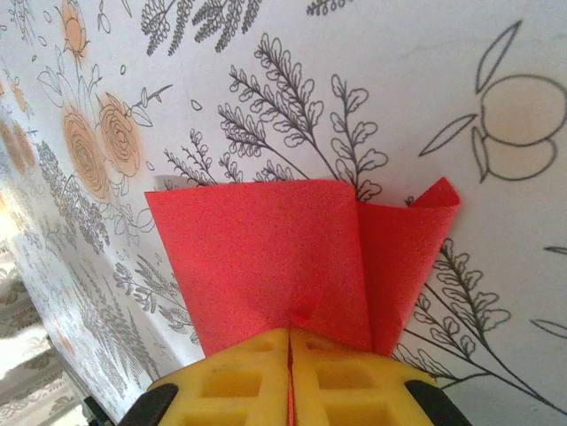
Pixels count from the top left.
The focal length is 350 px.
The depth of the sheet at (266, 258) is 87 millimeters.
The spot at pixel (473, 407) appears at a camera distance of 63 millimeters.
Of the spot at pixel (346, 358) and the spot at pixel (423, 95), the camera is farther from the spot at pixel (346, 358).
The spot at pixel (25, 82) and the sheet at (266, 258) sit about 171 millimeters from each other.
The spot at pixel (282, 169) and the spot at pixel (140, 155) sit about 65 millimeters from each other.
